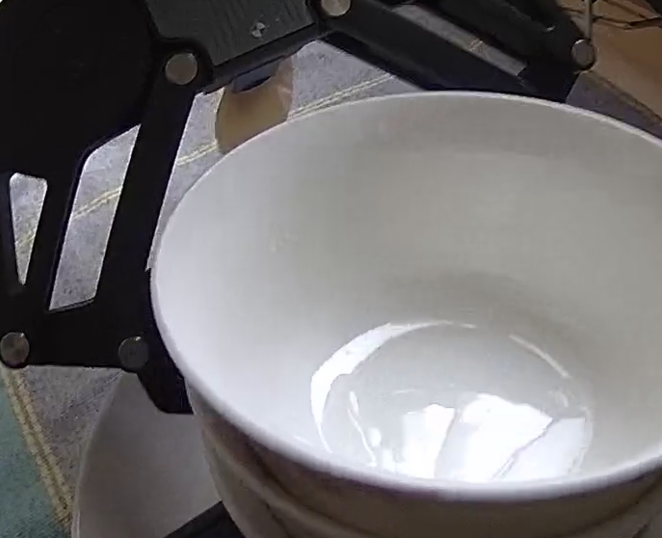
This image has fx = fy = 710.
what depth is the spot at pixel 603,303 at -> 14 cm.
Not the pixel distance, the real one: how far is the spot at pixel 32,142 from the spot at pixel 596,231? -> 12 cm.
The spot at pixel 32,142: more than 12 cm from the lens or not? Return a boolean. -> True
Identify the one closer to the camera: the spot at pixel 187,288 or the spot at pixel 52,22. -> The spot at pixel 187,288.
Tell me how far into the scene the spot at pixel 596,231 sits, measured from the camera. -> 14 cm.
What is the distance between the camera and the spot at pixel 240,266? -> 13 cm.
how far away is the spot at pixel 457,421 from the camera in this shot -> 13 cm.
The spot at pixel 457,421 from the spot at pixel 187,288, distance? -> 6 cm.
